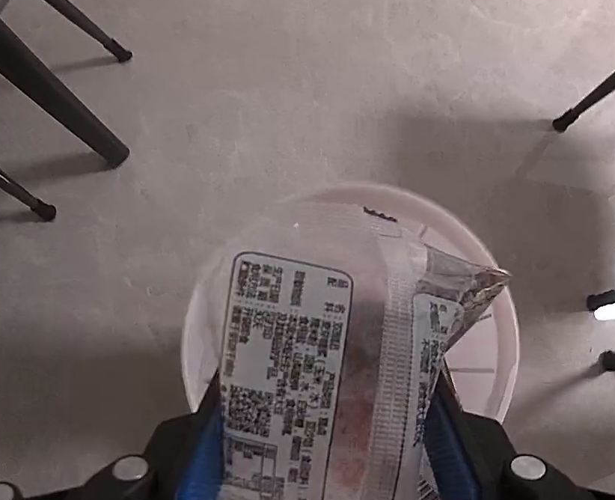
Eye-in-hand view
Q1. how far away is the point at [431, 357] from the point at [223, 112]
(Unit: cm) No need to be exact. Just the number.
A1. 92

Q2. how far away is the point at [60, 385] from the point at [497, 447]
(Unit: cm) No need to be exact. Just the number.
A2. 94

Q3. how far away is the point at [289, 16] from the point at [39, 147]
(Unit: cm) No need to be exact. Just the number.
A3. 66

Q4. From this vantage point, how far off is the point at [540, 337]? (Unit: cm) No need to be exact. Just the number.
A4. 84

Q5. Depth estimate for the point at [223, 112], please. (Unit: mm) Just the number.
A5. 940

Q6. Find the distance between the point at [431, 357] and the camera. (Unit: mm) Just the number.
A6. 97

